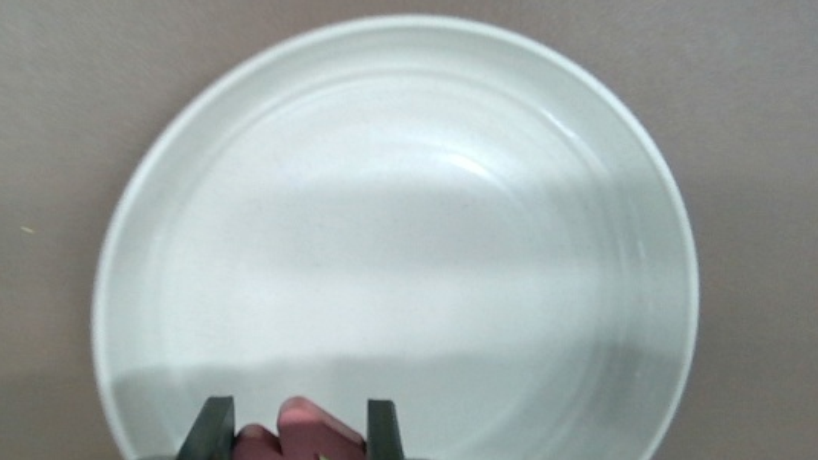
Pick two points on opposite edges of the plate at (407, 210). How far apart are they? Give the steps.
Real span ~ 19.1 cm
Opposite edges: (114, 215), (696, 292)
Span in pixels = sqrt((696 - 114)**2 + (292 - 215)**2) = 587 px
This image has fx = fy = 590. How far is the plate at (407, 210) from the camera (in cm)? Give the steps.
Distance = focal length * real span / span in pixels = 590 * 19.1 / 587 = 19.2 cm
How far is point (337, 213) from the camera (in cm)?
20.3
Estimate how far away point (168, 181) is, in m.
0.182
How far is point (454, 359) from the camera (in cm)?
21.6
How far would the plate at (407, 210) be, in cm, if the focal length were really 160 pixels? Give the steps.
Distance = focal length * real span / span in pixels = 160 * 19.1 / 587 = 5.2 cm
